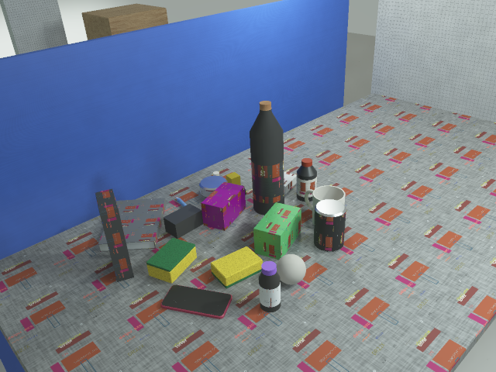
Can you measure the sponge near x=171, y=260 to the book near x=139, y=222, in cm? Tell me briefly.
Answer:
The distance from the sponge near x=171, y=260 to the book near x=139, y=222 is 21.6 cm.
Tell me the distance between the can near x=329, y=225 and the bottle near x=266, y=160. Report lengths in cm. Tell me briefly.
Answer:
As the crow flies, the can near x=329, y=225 to the bottle near x=266, y=160 is 23.9 cm.
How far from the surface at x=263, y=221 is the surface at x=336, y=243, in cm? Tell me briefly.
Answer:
Taking depth into account, the surface at x=336, y=243 and the surface at x=263, y=221 are 18.5 cm apart.
